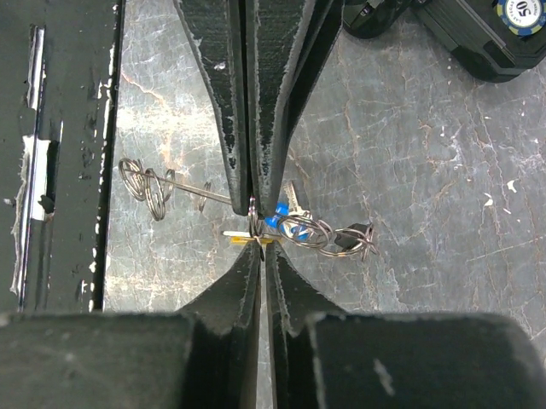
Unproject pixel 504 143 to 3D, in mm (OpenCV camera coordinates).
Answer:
(204, -54, 327)

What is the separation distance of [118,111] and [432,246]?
0.298 meters

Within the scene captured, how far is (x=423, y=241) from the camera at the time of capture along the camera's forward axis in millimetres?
321

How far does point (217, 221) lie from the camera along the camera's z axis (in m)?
0.316

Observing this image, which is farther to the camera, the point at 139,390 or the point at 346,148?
the point at 346,148

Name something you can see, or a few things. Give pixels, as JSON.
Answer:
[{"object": "blue key", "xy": [277, 215]}, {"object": "keyring", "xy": [308, 232]}, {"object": "yellow key", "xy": [242, 236]}]

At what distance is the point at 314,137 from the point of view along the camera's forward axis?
322 mm

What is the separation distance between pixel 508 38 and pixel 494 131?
8.2 centimetres

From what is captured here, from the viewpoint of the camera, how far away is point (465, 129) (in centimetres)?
32.6

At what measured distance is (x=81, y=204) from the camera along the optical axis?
0.313 metres

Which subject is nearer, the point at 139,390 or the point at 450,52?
the point at 139,390

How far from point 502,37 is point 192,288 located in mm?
310

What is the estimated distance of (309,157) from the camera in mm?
320

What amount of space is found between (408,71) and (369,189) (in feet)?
0.364

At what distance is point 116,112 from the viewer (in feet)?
1.043

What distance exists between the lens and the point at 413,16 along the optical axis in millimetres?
328

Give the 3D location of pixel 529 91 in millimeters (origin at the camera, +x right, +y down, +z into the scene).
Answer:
(228, -101, 329)

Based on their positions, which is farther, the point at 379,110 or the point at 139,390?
the point at 379,110
